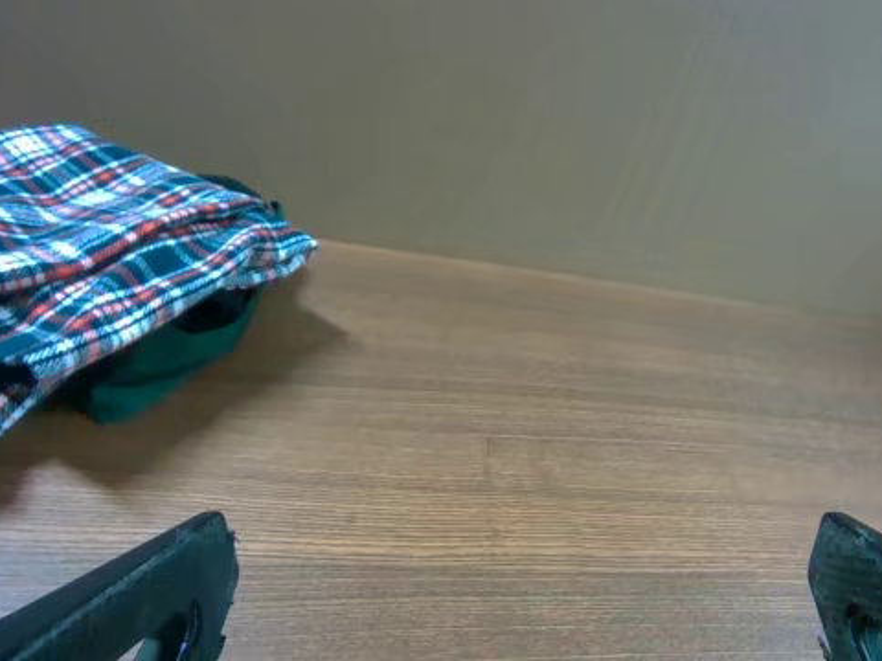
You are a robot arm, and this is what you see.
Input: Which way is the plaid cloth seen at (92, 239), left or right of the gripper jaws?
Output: Left
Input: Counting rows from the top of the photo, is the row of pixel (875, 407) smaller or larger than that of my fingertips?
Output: Smaller
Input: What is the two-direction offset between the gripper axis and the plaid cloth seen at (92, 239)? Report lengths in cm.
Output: Left 23.8 cm, then down 2.4 cm
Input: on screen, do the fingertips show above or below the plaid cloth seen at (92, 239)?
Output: Below
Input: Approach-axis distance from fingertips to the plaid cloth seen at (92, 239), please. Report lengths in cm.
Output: ~24.0 cm
